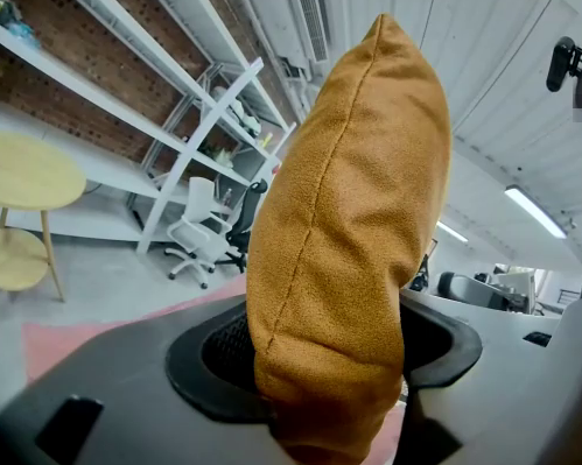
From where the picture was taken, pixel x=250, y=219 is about two hundred seventeen centimetres away.
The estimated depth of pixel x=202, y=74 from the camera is one hundred thirty-one centimetres.
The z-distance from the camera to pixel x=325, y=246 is eight centimetres.
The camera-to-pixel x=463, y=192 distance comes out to two hundred fifteen centimetres.
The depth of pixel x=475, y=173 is one hundred fifty-eight centimetres.
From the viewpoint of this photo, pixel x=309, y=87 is two hundred four centimetres away.
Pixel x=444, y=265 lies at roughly four hundred thirty-five centimetres from the camera.
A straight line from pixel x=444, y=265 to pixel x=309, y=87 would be six hundred twelve centimetres long.
